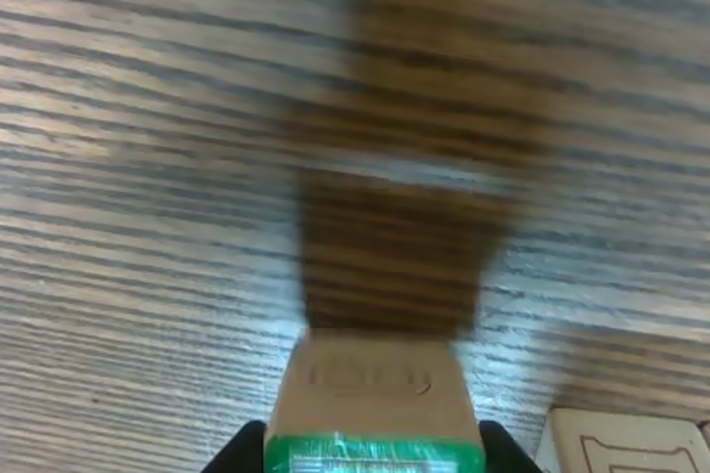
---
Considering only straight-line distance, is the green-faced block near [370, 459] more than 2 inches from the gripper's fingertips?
no
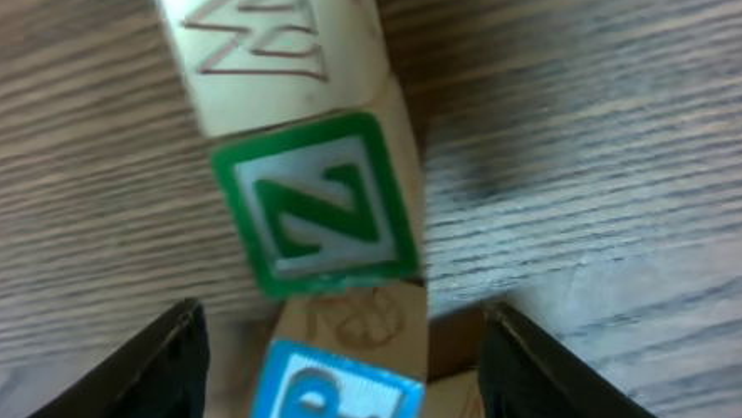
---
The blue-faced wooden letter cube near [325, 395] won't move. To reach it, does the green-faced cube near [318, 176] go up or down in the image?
down
